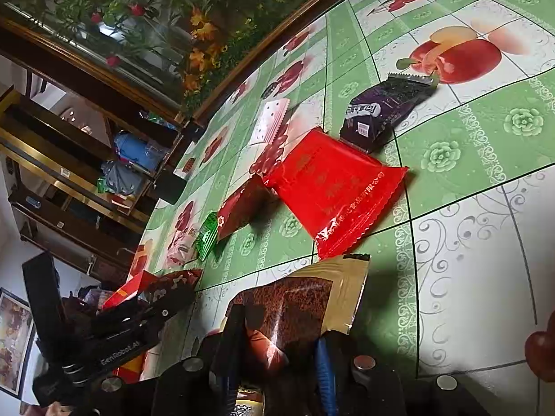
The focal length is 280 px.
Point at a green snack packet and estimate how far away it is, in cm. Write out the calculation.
Pixel: (207, 236)
Edge pixels: (198, 258), (217, 213)
Size in the image = √((217 - 198)² + (258 - 213)²) = 49 px
Real size ≈ 4.6 cm
Distance = focal length × real size / size in the image = 280 × 4.6 / 49 = 26.3 cm
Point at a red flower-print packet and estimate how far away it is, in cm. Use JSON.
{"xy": [337, 189], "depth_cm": 14.3}
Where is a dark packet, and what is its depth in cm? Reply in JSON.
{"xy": [374, 112], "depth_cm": 14.0}
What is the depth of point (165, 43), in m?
1.084
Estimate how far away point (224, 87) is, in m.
1.222
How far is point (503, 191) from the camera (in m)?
0.082
